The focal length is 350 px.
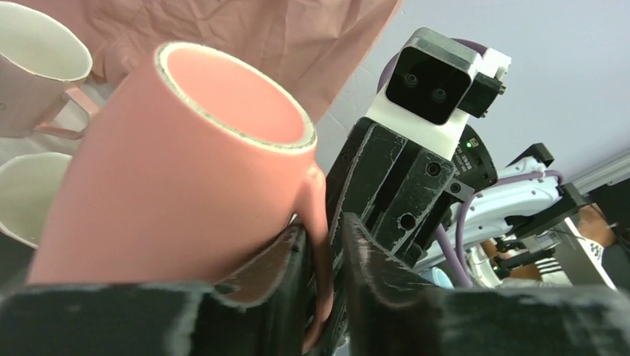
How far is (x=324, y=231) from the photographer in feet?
0.409

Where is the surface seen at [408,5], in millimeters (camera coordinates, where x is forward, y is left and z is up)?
(607, -168, 310)

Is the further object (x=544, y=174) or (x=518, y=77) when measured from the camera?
(x=518, y=77)

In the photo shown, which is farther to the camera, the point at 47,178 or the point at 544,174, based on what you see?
the point at 544,174

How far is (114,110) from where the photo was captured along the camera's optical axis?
0.095 metres

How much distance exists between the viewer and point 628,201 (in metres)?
0.773

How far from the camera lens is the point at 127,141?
0.297 ft

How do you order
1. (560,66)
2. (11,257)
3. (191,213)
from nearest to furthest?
(191,213)
(11,257)
(560,66)

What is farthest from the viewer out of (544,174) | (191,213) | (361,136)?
(544,174)

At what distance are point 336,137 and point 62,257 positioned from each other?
2.237 ft

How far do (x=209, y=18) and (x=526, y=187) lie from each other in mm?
421

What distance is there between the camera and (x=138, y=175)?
9.0cm

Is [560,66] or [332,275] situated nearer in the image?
[332,275]

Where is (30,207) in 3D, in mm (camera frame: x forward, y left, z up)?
(290, 232, -25)

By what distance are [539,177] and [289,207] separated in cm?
39.8

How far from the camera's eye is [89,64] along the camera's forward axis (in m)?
0.342

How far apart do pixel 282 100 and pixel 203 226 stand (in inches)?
2.36

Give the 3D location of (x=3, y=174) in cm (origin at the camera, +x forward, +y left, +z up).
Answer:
(24.0, 20.9, 0.2)

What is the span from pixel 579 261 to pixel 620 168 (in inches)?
14.47

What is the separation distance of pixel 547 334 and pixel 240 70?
12.2 centimetres

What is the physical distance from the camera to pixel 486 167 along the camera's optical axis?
25.2 cm

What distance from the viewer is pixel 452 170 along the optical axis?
17.9 centimetres

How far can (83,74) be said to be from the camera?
1.085 ft
